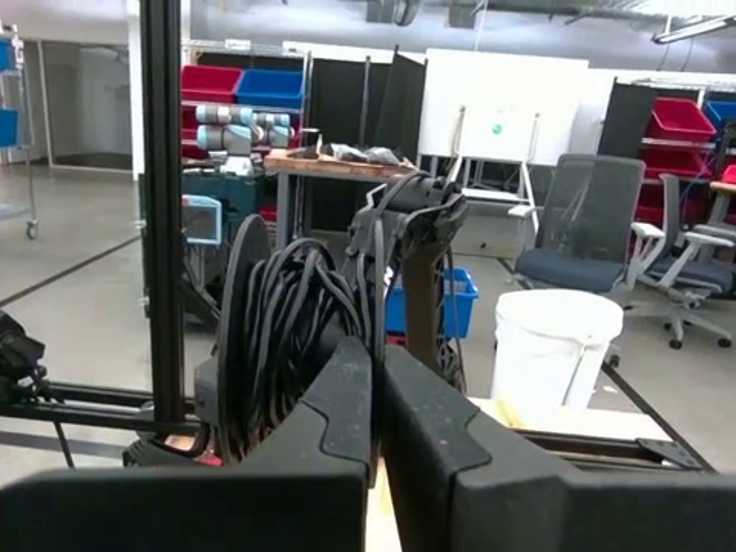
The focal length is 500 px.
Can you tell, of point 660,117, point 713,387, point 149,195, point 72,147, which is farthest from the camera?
point 72,147

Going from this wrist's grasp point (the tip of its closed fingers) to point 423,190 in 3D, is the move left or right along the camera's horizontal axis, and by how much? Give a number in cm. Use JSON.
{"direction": "right", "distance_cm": 5.0}

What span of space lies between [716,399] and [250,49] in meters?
4.391

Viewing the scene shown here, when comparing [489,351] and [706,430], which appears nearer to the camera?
[706,430]

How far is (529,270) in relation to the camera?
273.6 cm

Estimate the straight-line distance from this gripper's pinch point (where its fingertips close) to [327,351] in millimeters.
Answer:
14

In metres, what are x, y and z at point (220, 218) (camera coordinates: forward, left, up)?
(2.336, 0.717, 0.277)

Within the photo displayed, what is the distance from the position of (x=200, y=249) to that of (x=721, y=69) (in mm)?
5458

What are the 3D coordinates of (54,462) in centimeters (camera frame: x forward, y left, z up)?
(163.3, 110.1, -65.4)

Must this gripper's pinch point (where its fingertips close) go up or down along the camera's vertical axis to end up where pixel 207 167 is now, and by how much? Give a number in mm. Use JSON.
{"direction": "up", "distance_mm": 544}

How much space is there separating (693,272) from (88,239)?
4540mm

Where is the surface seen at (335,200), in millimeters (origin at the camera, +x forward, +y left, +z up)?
(3376, 234, 518)

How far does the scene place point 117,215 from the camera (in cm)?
493.2

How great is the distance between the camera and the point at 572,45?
17.048ft

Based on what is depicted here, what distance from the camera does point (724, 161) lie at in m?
4.033

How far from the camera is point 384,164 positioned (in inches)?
94.54

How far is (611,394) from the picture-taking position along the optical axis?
2.563 meters

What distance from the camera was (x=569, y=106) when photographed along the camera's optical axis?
4747 mm

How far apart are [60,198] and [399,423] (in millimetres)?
6216

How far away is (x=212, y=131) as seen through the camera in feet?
7.813

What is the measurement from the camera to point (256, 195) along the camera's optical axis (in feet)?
7.917

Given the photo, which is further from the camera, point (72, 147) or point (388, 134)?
point (72, 147)

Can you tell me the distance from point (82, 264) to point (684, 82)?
5441mm

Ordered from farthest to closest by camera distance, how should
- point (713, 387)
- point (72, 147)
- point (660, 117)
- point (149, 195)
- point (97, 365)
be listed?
point (72, 147), point (660, 117), point (713, 387), point (97, 365), point (149, 195)

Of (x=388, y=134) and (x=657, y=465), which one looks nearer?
(x=657, y=465)

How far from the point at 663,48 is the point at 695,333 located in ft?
10.592

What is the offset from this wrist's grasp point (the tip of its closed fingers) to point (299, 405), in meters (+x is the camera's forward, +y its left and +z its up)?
(-0.037, 0.012, 0.000)
